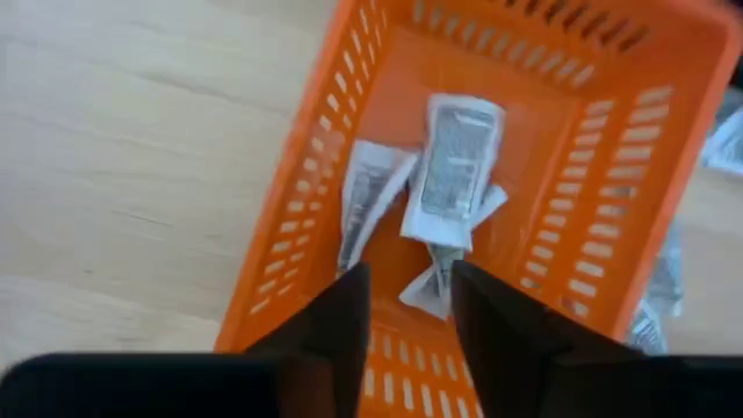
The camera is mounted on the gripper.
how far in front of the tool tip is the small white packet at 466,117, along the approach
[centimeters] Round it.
Approx. 5 cm
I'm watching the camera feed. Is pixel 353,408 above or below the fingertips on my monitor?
Below
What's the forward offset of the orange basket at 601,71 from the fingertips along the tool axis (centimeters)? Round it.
Approx. 5 cm
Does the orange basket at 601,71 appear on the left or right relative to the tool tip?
Right
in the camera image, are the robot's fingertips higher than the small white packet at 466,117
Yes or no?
No
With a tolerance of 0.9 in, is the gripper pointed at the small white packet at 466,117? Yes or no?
No
